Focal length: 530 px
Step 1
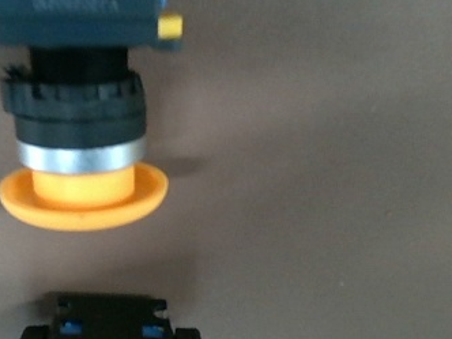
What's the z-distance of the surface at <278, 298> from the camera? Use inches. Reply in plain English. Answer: The range from the camera to the surface at <278, 298> is 6.6 inches.
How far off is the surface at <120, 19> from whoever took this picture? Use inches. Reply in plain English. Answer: The distance from the camera to the surface at <120, 19> is 3.8 inches.
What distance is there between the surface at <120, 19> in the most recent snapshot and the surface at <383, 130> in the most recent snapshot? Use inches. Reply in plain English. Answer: The direct distance between the surface at <120, 19> in the most recent snapshot and the surface at <383, 130> in the most recent snapshot works out to 3.4 inches.
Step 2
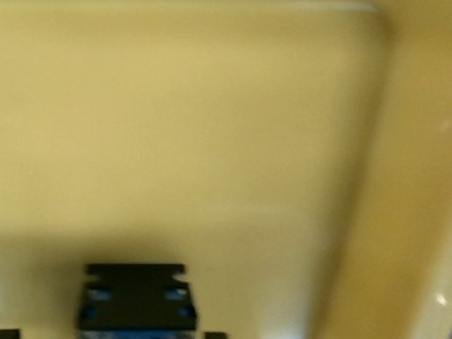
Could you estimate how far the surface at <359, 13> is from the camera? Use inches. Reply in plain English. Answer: From where the picture was taken, the surface at <359, 13> is about 5.6 inches away.
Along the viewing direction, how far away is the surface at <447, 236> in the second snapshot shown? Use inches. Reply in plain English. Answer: The depth of the surface at <447, 236> in the second snapshot shown is 6.1 inches.
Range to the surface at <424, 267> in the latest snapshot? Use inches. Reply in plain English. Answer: Along the camera's viewing axis, the surface at <424, 267> in the latest snapshot is 6.4 inches out.
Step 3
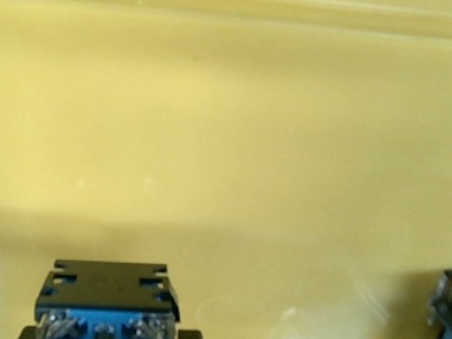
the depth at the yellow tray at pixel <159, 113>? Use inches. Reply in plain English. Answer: The distance from the camera to the yellow tray at pixel <159, 113> comes out to 6.3 inches.
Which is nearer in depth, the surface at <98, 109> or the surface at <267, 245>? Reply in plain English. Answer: Between the surface at <98, 109> and the surface at <267, 245>, the one more in the foreground is the surface at <98, 109>.
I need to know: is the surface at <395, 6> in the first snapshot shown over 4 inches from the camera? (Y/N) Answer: Y
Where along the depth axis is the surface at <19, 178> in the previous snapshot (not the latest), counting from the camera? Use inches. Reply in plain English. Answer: From where the picture was taken, the surface at <19, 178> in the previous snapshot (not the latest) is about 5.8 inches away.
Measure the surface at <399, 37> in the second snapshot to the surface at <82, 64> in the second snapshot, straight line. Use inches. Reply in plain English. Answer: The Euclidean distance from the surface at <399, 37> in the second snapshot to the surface at <82, 64> in the second snapshot measures 3.3 inches.
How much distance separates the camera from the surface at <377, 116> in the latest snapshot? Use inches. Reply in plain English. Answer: Judging by eye, the surface at <377, 116> in the latest snapshot is 6.8 inches from the camera.
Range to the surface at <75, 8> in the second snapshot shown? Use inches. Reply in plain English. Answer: The distance from the camera to the surface at <75, 8> in the second snapshot shown comes out to 5.0 inches.
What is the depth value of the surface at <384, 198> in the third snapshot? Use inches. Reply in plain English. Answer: Judging by eye, the surface at <384, 198> in the third snapshot is 7.4 inches from the camera.
